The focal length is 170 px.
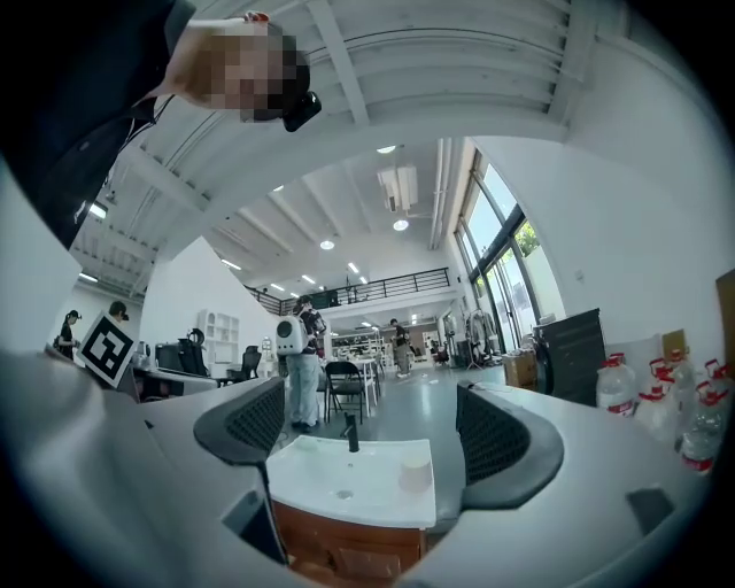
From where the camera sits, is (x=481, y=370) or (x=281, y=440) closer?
(x=281, y=440)

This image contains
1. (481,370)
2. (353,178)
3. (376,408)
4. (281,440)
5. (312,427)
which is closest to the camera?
(281,440)

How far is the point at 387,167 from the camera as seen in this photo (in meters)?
4.150

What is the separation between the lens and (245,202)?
1.345 m

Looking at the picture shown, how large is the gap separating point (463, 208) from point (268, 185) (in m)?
5.121

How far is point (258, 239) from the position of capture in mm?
6220

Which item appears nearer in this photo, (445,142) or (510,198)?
(510,198)

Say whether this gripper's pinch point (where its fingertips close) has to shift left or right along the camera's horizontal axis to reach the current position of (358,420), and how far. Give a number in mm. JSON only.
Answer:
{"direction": "left", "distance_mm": 114}

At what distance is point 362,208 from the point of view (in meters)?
5.591

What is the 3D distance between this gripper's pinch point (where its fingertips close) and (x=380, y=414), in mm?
2473

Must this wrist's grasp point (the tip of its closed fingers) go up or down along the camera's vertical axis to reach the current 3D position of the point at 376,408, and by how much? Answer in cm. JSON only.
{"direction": "down", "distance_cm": 159.4}

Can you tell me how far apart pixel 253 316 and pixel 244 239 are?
389.7 centimetres

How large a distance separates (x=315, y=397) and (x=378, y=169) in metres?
5.392

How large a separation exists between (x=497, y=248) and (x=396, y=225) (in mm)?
3315

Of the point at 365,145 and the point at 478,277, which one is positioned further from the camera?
the point at 478,277

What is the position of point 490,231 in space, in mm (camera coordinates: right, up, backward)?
(2802, 1494, -3367)

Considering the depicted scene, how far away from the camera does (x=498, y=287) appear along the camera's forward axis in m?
3.408

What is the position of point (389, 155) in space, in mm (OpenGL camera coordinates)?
(558, 3718, -3825)

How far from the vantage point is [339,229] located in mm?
6581

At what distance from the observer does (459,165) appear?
3201 mm

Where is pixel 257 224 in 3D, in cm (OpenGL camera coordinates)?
(-403.2, 262.1, -542.8)

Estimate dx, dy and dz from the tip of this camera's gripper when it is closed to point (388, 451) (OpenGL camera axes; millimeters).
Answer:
(83, -540, -423)

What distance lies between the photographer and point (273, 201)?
484.3 centimetres

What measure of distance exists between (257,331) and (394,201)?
203.09 inches

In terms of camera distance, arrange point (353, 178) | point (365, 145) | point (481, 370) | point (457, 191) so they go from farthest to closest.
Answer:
point (353, 178)
point (457, 191)
point (481, 370)
point (365, 145)

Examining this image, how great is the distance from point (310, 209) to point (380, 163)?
2904mm

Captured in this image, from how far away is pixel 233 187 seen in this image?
4.172 ft
